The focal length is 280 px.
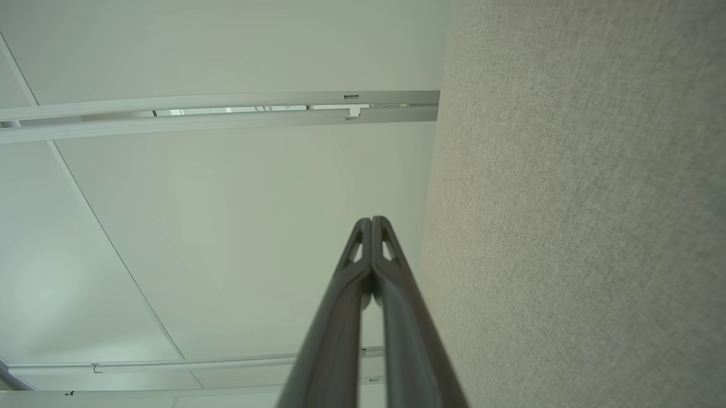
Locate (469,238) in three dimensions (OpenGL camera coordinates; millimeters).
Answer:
(113, -38, -296)

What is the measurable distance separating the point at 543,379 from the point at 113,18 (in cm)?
86.4

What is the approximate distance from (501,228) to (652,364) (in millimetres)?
126

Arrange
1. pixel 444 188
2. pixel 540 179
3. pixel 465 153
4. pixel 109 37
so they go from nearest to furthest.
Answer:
pixel 540 179 < pixel 465 153 < pixel 444 188 < pixel 109 37

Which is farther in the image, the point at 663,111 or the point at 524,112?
the point at 524,112

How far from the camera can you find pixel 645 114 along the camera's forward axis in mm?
118

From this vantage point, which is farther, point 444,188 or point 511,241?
point 444,188

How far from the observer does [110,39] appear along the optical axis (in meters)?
0.539

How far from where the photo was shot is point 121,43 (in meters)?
0.544

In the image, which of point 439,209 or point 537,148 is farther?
point 439,209

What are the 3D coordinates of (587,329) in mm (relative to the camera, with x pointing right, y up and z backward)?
(128, -73, -154)

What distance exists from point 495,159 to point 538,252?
0.087 meters

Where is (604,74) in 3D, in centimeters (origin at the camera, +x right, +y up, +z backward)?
(12.1, 6.4, -13.5)

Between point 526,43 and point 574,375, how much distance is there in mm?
221

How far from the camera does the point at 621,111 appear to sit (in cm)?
12.8

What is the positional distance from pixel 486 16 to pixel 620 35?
151mm

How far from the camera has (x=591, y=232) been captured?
0.489 ft

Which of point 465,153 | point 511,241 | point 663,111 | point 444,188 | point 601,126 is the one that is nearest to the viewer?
point 663,111

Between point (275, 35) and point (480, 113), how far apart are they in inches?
19.32

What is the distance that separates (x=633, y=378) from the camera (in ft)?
0.426

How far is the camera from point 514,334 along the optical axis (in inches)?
8.78

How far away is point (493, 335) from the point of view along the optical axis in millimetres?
256

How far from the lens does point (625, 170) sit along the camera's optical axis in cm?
12.9
